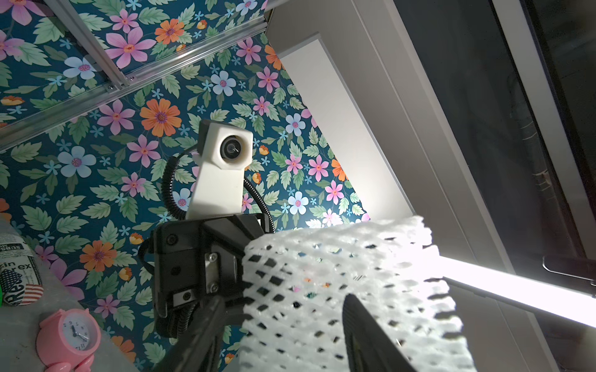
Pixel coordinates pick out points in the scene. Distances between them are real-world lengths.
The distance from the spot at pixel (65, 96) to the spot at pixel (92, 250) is 16.2 in.
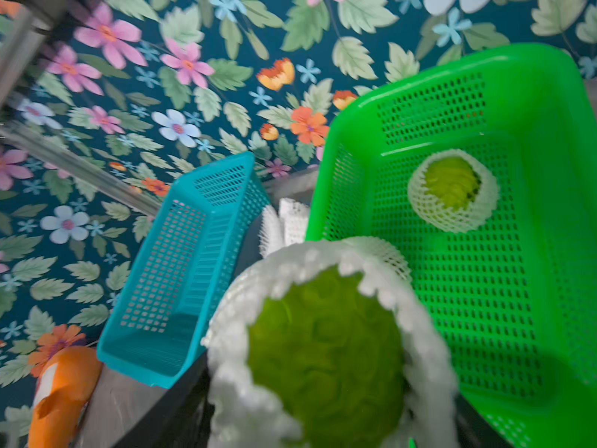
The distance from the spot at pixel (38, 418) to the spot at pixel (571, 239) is 33.8 in.
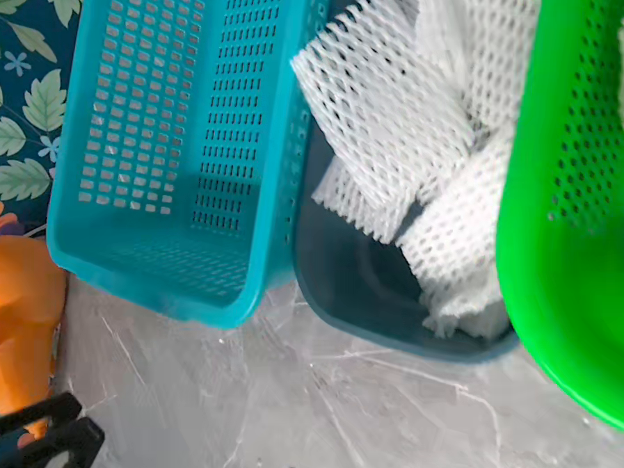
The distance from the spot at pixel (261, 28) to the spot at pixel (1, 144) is 16.2 in.
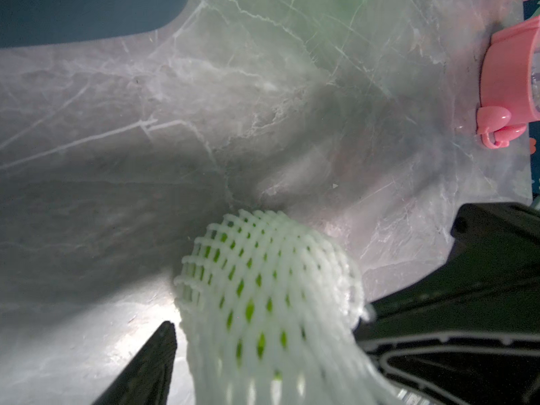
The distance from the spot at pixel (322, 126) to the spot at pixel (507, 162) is 15.4 in.
